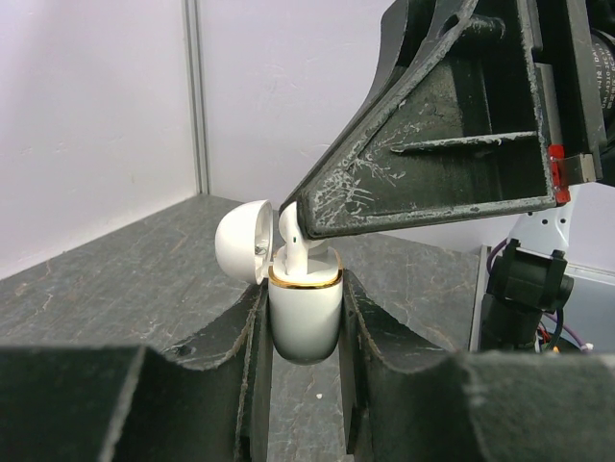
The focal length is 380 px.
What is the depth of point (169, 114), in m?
0.89
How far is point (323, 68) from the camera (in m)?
0.80
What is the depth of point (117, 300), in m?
0.57
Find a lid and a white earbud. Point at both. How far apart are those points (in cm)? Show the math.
Lid: at (244, 233), depth ≈ 10.5 cm
White earbud: at (304, 273), depth ≈ 10.6 cm
Offset in the image plane ≈ 2.0 cm
Depth offset = 10.6 - 10.5 = 0.1 cm
Distance = sqrt(offset in the image plane^2 + depth offset^2) = sqrt(2.0^2 + 0.1^2) = 2.0 cm
